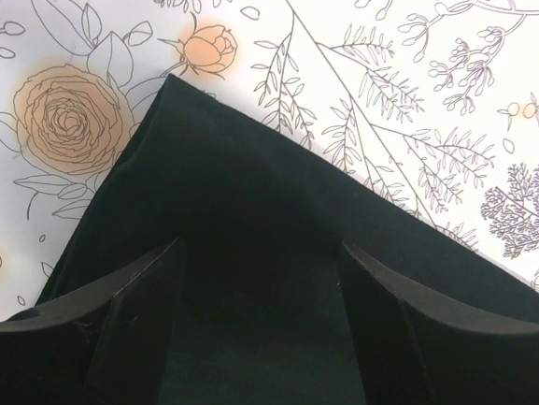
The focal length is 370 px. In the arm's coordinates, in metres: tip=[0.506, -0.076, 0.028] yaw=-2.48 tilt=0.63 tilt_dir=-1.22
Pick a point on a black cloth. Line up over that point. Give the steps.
Black cloth: pixel (263, 212)
Going straight down, the gripper lands at: (255, 243)
Error right in the picture ≈ 0.003 m
Error up in the picture ≈ 0.014 m
Picture right, in the arm's axes = (cos(yaw), sin(yaw)) = (cos(-2.48), sin(-2.48)) = (-0.789, -0.614)
Picture up, in the arm's axes = (-sin(yaw), cos(yaw)) = (0.614, -0.789)
Move = error right × picture right + error up × picture up = 0.003 × (-0.789, -0.614) + 0.014 × (0.614, -0.789) = (0.006, -0.013) m
Target = tip + move = (0.506, -0.076) + (0.006, -0.013) = (0.512, -0.089) m
Length of the move = √(0.006² + (-0.013)²) = 0.014 m
Already lined up (within 0.02 m)? 0.014 < 0.02, so yes
